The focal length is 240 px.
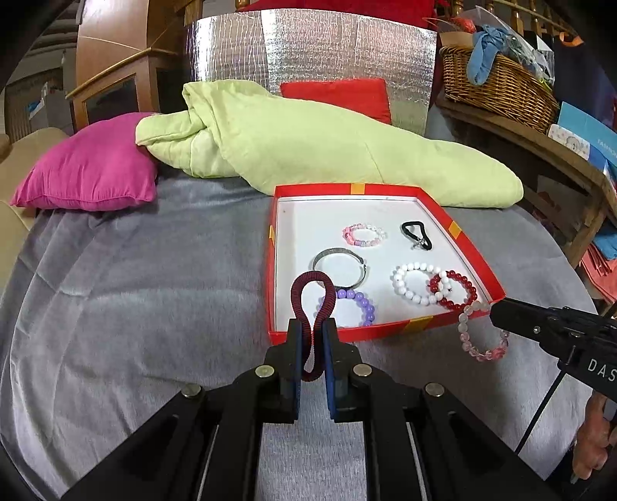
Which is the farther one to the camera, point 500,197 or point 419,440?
point 500,197

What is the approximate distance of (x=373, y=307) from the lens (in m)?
0.228

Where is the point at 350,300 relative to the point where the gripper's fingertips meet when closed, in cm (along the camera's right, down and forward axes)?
(4.5, 0.2, 11.2)

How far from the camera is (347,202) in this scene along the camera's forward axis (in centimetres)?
38.4

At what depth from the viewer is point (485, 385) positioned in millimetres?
160

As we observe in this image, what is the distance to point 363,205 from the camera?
1.238 feet

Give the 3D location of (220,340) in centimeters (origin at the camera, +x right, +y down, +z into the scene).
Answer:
(-8.4, 7.2, 20.7)

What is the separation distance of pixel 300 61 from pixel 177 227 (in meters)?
0.803

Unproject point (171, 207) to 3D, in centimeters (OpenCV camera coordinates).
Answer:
(-27.8, -11.5, 41.4)

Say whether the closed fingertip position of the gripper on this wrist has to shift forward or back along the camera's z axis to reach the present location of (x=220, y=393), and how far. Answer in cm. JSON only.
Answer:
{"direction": "back", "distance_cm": 6.0}

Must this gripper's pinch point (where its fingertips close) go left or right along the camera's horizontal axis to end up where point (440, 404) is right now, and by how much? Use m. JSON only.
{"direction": "right", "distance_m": 0.042}

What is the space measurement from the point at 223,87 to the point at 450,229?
19.69 inches

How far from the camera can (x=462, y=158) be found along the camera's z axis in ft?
1.296

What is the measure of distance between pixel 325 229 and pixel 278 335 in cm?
18.3

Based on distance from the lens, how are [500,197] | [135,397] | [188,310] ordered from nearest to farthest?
[135,397]
[188,310]
[500,197]

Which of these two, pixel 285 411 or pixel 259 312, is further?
pixel 259 312

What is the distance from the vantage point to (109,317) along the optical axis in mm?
211

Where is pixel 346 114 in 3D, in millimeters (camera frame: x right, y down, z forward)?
(71, -276, 367)

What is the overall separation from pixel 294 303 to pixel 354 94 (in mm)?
899

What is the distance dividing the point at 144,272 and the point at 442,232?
447mm

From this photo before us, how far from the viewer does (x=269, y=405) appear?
6.8cm

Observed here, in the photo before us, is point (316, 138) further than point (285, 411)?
Yes

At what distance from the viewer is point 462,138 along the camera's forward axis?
852 mm

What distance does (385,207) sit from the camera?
0.378 metres

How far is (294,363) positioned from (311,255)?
8.41 inches

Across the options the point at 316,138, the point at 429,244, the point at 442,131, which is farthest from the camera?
the point at 442,131

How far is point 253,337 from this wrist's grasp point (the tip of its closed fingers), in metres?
0.103
